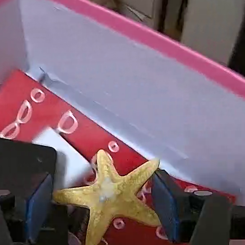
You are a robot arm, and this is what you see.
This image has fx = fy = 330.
The power bank located at (4, 171) sits one hundred ninety millimetres from the camera.
From where the picture was taken, the yellow starfish located at (111, 197) is about one hundred forty-eight millimetres away.
From the lens, the point at (19, 179) is about one hundred eighty-nine millimetres away.
The z-distance from the camera to the box located at (149, 44) is one hundred eighty-eight millimetres.
The image puts the point at (210, 64) at a depth of one hundred seventy-three millimetres.
The z-distance from the camera to the point at (209, 49) is one thousand ninety-eight millimetres.
In the depth comparison of the point at (68, 143) and the point at (118, 36), the closer one is the point at (118, 36).
Depth comparison of the point at (216, 14) and the point at (73, 154): the farther is the point at (216, 14).
